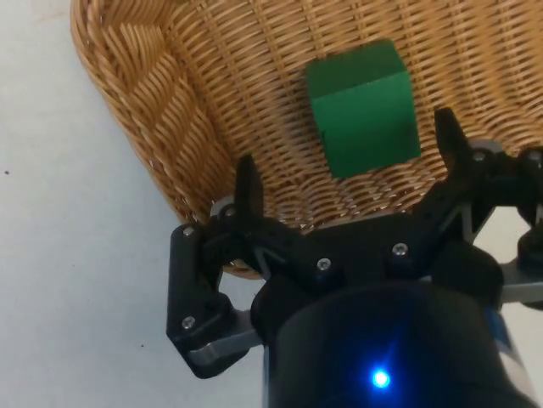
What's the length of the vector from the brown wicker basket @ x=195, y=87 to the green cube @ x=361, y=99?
10.6 cm
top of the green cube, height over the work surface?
6.7 cm
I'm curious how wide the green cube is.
4.9 cm
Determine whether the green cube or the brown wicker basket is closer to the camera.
the green cube
